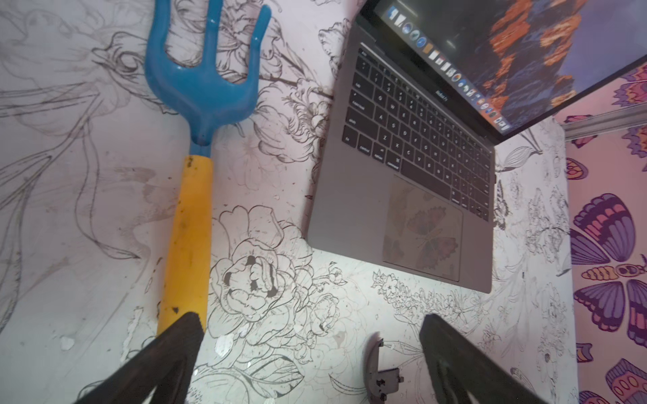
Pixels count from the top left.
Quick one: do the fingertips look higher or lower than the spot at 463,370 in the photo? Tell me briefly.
The fingertips are higher in the photo.
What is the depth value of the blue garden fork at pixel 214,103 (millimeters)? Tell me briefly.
Estimated at 157 millimeters.
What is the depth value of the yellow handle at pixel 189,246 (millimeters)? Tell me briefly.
Estimated at 131 millimeters.
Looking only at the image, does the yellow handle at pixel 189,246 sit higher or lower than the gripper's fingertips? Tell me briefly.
In the image, the yellow handle at pixel 189,246 appears higher than the gripper's fingertips.
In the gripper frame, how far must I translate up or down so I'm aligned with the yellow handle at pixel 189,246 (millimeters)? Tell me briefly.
Roughly 6 millimeters up.
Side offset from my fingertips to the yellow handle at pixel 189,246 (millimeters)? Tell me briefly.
Best guess: 71 millimeters to the left.
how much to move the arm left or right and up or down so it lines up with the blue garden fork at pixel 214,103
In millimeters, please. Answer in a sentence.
Slide 68 millimeters to the left and 72 millimeters up.
